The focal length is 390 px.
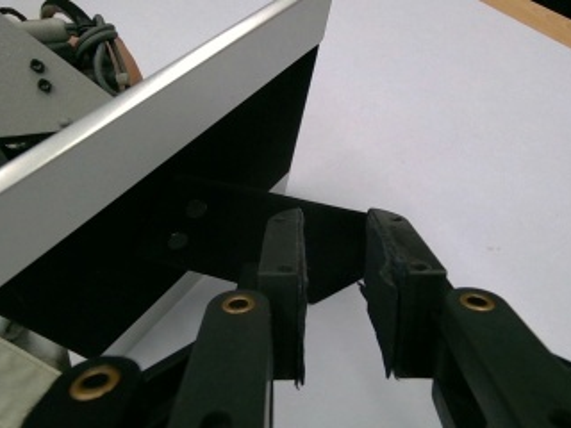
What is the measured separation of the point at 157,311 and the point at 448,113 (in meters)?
0.282

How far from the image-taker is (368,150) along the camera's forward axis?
0.310 meters

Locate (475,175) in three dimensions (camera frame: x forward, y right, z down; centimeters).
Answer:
(29.0, 14.6, -2.9)

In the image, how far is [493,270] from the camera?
243mm

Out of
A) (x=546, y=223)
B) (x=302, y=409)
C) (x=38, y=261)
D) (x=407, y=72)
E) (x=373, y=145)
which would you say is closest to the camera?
(x=38, y=261)

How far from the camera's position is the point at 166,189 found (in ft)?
0.526

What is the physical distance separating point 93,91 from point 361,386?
0.626ft

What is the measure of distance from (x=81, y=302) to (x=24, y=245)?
5.4 cm

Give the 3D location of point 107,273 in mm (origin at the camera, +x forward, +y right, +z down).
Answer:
(158, -71, 24)

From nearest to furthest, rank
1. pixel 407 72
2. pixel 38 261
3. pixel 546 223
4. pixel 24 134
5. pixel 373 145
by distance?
pixel 38 261 < pixel 24 134 < pixel 546 223 < pixel 373 145 < pixel 407 72

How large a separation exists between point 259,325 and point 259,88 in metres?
0.118

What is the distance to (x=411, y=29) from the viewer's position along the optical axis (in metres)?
0.416

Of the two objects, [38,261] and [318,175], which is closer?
[38,261]

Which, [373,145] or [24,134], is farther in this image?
[373,145]

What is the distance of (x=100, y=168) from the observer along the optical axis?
0.372 ft

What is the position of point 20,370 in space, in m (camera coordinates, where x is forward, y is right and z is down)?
(0.259, -0.172, 0.102)

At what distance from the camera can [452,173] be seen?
29.2cm

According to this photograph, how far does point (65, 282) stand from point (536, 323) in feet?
0.800

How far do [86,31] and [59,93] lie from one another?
0.040 metres

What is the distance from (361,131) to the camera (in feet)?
1.061

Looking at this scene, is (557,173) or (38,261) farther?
(557,173)

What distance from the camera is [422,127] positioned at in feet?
1.061

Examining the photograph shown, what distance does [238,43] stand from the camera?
0.426 feet
